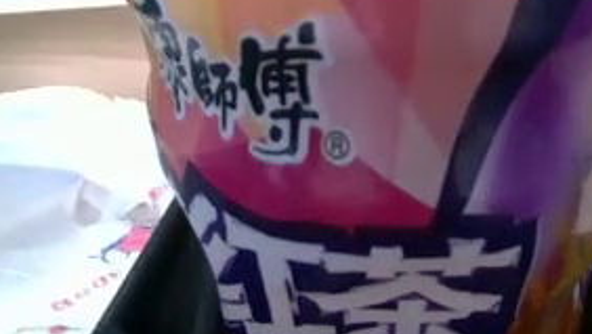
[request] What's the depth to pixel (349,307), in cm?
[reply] 7.2
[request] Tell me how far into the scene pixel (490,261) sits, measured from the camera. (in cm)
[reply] 6.9
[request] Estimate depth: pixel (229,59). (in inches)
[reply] 2.5
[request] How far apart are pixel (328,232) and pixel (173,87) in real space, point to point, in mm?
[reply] 21
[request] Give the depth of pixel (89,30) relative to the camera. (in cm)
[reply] 73.3
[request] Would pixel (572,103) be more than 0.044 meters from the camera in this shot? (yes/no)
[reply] Yes.
